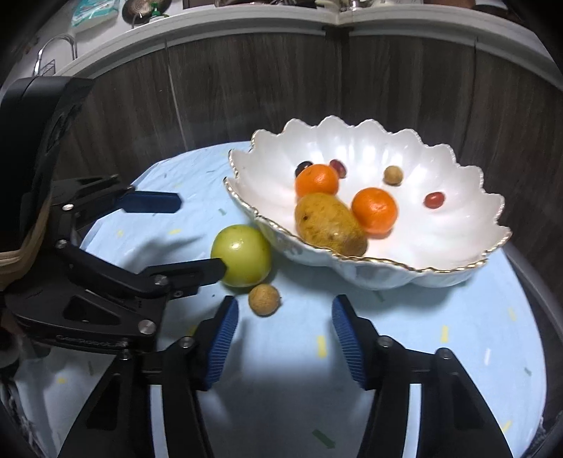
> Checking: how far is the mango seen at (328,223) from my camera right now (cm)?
15.7 centimeters.
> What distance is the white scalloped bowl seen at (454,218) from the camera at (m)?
0.185 meters.
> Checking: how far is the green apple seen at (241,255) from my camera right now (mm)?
146 millimeters.
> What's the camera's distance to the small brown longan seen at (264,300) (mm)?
144 millimeters.
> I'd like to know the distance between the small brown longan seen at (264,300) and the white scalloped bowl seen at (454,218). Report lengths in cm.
21.6 centimeters.
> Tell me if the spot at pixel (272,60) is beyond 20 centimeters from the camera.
Yes.
